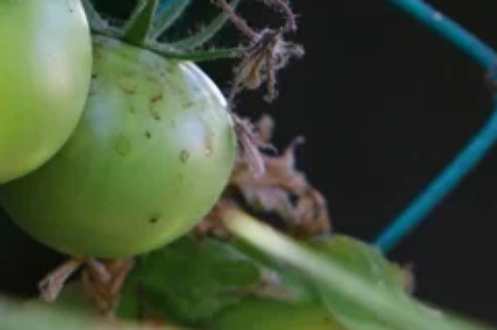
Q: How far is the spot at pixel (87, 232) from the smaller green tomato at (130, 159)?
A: 16 mm.
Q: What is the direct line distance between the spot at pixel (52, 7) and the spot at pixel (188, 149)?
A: 54 mm.
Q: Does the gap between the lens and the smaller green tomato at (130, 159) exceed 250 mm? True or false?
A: True.
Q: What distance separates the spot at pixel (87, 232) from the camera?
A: 416 mm.
